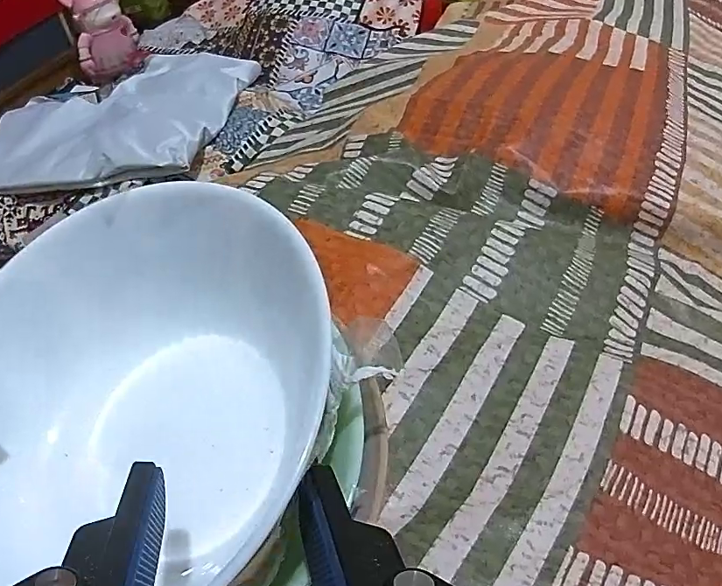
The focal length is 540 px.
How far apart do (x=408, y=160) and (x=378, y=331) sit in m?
0.14

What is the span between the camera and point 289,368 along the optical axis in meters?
0.14

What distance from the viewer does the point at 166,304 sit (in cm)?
16.7

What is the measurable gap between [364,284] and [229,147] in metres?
0.47

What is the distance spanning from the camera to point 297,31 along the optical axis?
0.89m

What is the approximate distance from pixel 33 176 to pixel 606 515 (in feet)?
2.30

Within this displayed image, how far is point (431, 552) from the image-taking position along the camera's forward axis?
6.21 inches

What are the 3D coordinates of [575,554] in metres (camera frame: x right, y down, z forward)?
(0.075, 0.080, 0.153)

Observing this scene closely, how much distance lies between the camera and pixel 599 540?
155 millimetres

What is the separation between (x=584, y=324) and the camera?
230 millimetres

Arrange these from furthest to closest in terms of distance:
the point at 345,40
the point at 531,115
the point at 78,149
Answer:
the point at 345,40, the point at 78,149, the point at 531,115

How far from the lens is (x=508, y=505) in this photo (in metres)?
0.17

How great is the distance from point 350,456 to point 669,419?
0.14 m

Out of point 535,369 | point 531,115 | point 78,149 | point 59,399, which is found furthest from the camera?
point 78,149

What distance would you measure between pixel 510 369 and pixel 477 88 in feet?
0.74

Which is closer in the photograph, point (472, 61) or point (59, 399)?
point (59, 399)

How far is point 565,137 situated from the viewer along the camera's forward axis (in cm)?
31.4

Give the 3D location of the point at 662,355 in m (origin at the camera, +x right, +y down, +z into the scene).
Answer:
(0.137, 0.023, 0.214)

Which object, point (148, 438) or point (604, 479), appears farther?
point (604, 479)

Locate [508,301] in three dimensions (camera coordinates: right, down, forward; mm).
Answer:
(67, 3, 240)

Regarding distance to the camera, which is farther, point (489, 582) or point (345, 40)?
point (345, 40)

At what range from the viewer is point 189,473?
0.14 metres

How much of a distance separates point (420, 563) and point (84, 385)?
0.414ft
